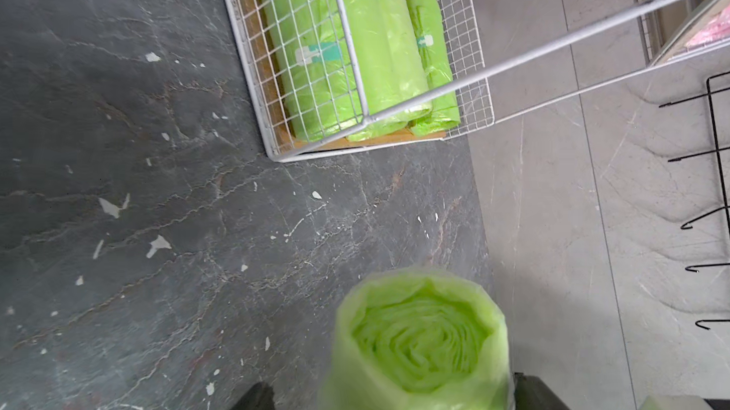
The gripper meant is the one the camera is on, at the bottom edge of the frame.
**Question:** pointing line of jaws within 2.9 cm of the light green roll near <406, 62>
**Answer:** no

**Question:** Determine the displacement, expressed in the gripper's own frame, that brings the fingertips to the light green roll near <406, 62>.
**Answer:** 0.8 cm right, 6.5 cm up, 24.8 cm forward

